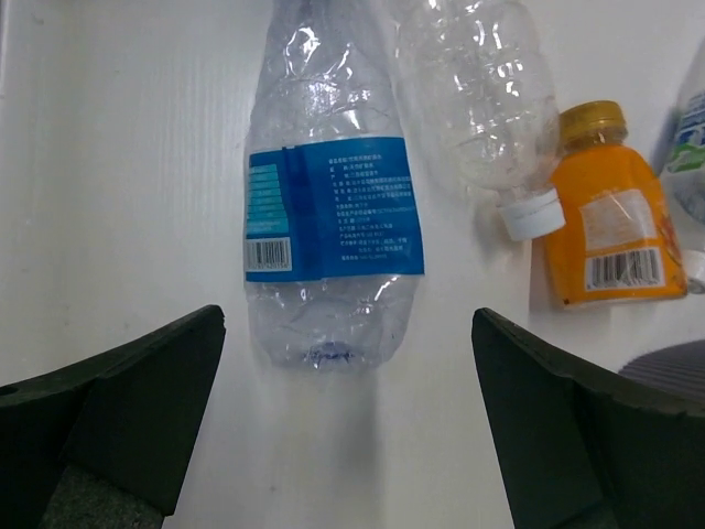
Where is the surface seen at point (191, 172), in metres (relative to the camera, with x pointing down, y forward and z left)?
(-0.047, 0.227, 0.090)

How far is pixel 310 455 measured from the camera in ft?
0.787

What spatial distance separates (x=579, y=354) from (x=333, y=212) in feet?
0.645

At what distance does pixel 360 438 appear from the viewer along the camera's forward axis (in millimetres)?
247

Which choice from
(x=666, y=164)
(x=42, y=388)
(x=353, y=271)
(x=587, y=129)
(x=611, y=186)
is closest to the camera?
(x=42, y=388)

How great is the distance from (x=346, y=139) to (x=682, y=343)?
280 millimetres

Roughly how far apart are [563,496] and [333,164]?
154 millimetres

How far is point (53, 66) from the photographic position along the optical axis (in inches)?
8.38

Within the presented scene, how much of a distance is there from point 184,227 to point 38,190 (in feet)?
0.231

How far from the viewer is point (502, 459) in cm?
11.6

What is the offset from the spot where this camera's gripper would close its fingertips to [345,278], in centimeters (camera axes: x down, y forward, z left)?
(-1.1, 5.4, 0.2)

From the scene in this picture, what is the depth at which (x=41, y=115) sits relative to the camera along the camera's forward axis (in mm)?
211

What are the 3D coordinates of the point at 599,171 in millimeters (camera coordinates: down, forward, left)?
(-49, 233, -129)

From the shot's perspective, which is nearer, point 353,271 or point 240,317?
point 353,271

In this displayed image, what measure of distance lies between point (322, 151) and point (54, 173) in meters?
0.136

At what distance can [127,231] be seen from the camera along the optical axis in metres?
0.220

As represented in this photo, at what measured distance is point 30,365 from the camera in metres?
0.208

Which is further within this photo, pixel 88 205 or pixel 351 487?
pixel 351 487

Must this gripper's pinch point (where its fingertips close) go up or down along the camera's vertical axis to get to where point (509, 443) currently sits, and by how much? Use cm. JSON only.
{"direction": "down", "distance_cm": 2.8}

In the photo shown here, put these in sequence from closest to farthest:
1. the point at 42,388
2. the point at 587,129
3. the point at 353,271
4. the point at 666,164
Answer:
the point at 42,388 < the point at 353,271 < the point at 587,129 < the point at 666,164

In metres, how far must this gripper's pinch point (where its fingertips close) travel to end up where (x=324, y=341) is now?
0.063

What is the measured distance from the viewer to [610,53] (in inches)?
11.55

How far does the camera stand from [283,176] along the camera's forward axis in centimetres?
20.3

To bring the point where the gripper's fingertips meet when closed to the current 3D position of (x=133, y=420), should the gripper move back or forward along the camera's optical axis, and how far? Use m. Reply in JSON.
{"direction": "back", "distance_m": 0.057}

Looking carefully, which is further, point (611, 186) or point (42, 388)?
point (611, 186)

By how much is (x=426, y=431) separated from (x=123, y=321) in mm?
179

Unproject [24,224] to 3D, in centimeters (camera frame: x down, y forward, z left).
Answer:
(-1.8, 20.9, 16.5)
